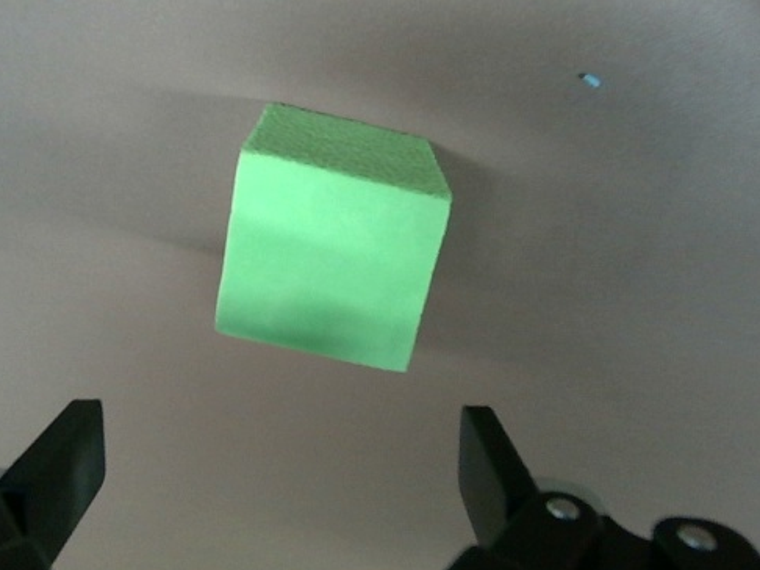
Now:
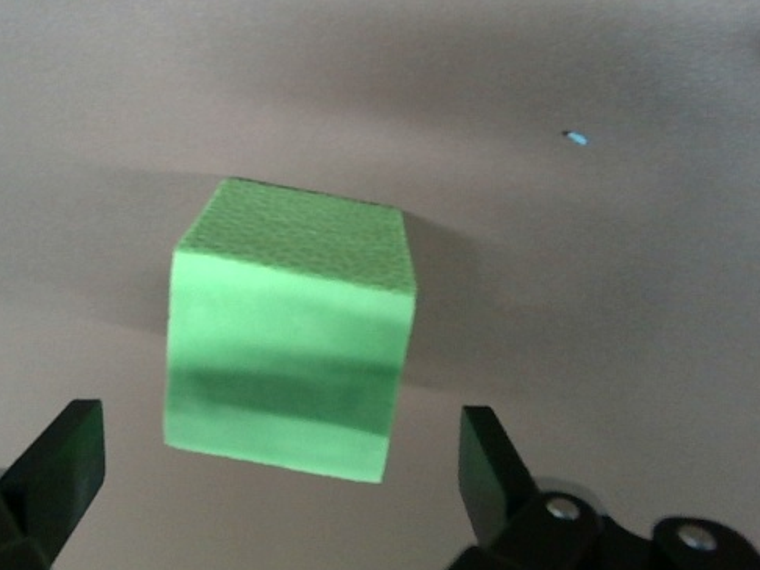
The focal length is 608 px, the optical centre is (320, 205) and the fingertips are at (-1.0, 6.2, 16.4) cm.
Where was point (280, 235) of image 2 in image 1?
[329, 148]
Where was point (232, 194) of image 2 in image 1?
[279, 115]
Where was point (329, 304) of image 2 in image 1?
[375, 205]
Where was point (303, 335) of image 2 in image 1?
[349, 232]
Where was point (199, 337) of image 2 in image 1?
[256, 231]
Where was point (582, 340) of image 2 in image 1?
[582, 266]
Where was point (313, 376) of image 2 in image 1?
[355, 270]
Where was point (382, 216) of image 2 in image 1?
[413, 143]
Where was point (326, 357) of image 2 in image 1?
[367, 253]
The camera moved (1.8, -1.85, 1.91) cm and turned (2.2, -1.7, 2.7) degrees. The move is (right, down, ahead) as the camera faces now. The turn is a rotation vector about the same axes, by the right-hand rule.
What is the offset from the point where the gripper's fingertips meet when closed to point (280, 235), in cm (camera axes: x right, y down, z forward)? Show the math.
In image 1: (329, 148)
Lens distortion: small
Without the rotation = (329, 148) rotated by (-2.2, 1.7, -2.7) degrees = (345, 171)
Disparity in x = 345 - 280 = 65 px
Pixels from centre = 345 - 320 = 25 px
Depth = (focal length * move right - pixels from centre * move ahead) / disparity = (608 * 1.8 - 25 * 1.91) / 65 = (1094.4 - 47.75) / 65 = 1046.65 / 65 = 16.1 cm
Right of the camera = (x - centre x) * depth / focal length = (280 - 320) * 16.1 / 608 = -1.1 cm
Down from the camera = (y - centre y) * depth / focal length = (235 - 205) * 16.1 / 608 = 0.8 cm
From the fingertips = (right, down, depth) - fingertips = (-1.1, 0.8, 16.1) - (-1.0, 6.2, 16.4) = (-0.1, -5.4, -0.3) cm
Between the fingers? no
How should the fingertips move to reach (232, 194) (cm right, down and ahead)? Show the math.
In image 1: (279, 115)
Lens distortion: small
Without the rotation = (279, 115) rotated by (-2.2, 1.7, -2.7) degrees = (294, 140)
Disparity in x = 294 - 232 = 62 px
Pixels from centre = 294 - 320 = -26 px
Depth = (focal length * move right - pixels from centre * move ahead) / disparity = (608 * 1.8 - (-26) * 1.91) / 62 = (1094.4 - (-49.66)) / 62 = 1144.06 / 62 = 18.5 cm
Right of the camera = (x - centre x) * depth / focal length = (232 - 320) * 18.5 / 608 = -2.7 cm
Down from the camera = (y - centre y) * depth / focal length = (194 - 205) * 18.5 / 608 = -0.3 cm
From the fingertips = (right, down, depth) - fingertips = (-2.7, -0.3, 18.5) - (-1.0, 6.2, 16.4) = (-1.7, -6.5, 2.1) cm
Between the fingers? no
